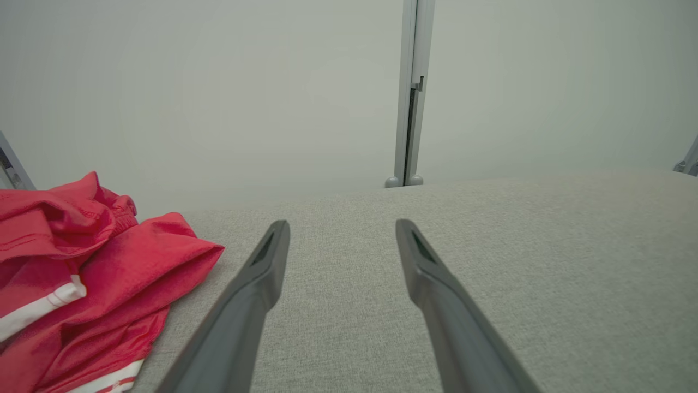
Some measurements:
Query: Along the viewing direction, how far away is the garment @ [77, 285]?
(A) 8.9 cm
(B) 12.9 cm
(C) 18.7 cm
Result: (C) 18.7 cm
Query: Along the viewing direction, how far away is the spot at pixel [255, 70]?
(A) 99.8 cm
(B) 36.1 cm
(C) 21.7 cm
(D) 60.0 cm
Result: (D) 60.0 cm
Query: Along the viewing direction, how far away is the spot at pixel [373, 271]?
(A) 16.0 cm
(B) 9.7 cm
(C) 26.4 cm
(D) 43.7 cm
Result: (C) 26.4 cm
